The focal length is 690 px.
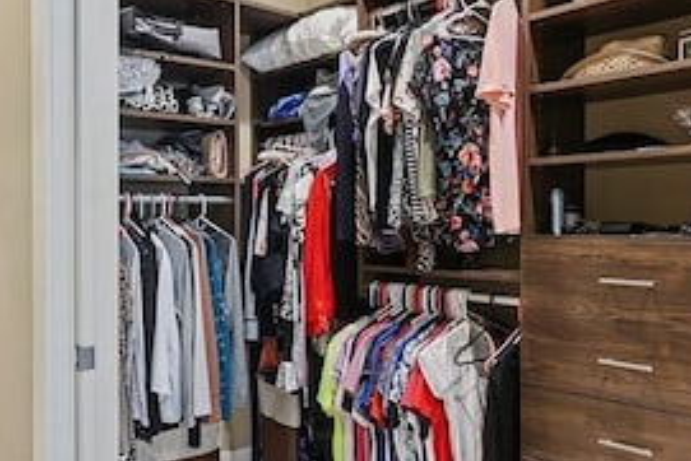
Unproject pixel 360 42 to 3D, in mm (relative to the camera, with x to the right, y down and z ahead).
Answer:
(28, -661, 2489)

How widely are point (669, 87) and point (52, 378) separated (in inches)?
72.2

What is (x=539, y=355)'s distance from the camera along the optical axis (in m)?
2.06

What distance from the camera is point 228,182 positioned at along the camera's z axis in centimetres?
275

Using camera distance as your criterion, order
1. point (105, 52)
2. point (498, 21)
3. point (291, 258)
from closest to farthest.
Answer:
1. point (105, 52)
2. point (498, 21)
3. point (291, 258)

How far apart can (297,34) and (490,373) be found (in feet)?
4.79

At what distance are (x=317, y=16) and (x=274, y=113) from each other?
426 millimetres

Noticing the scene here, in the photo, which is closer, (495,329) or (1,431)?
(1,431)

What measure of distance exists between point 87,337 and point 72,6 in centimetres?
75

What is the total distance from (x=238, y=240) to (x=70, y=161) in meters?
1.33

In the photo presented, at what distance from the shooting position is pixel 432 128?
7.41ft

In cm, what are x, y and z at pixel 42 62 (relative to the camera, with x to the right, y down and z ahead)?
(-67, -37, 141)

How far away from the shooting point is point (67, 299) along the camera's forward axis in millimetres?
1436

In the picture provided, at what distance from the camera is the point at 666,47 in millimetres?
2172

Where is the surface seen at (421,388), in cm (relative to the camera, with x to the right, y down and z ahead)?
(21, 48, 219)

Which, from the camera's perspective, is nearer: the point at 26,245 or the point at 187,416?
the point at 26,245

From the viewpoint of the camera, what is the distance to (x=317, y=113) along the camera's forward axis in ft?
8.58

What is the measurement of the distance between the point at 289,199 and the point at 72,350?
121cm

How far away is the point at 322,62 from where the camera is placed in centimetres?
280

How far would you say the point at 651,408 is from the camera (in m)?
1.87

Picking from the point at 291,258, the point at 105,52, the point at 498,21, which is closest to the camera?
the point at 105,52

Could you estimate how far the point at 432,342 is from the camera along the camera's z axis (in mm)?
2236
